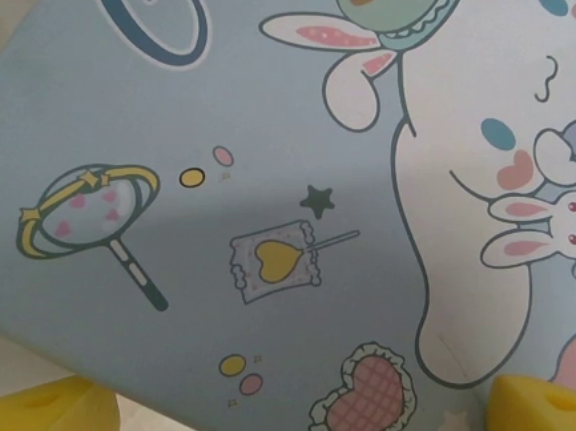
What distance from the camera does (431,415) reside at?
8.9cm

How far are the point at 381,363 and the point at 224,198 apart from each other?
0.04m

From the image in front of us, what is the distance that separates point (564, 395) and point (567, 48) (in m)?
0.07

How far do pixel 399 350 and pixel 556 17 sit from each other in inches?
3.01

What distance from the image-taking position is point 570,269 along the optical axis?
0.324 ft

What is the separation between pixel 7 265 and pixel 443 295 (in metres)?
0.07

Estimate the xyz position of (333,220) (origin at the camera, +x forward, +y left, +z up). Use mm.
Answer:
(89, -8, -1)

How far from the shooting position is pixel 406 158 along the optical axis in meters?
0.09

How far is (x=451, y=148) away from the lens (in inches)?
3.80

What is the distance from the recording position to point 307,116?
0.298ft

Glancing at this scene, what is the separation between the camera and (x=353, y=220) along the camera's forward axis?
3.55 inches

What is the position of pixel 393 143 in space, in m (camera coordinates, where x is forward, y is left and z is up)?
(0.094, -0.019, 0.013)

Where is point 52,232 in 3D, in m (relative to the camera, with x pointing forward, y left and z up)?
(0.079, 0.035, -0.002)

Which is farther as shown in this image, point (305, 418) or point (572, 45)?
point (572, 45)

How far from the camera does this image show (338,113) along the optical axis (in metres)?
0.09

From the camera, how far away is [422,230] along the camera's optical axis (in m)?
0.09

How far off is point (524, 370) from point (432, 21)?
67mm

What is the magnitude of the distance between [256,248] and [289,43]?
0.04 meters

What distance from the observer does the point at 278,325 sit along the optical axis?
0.09 meters
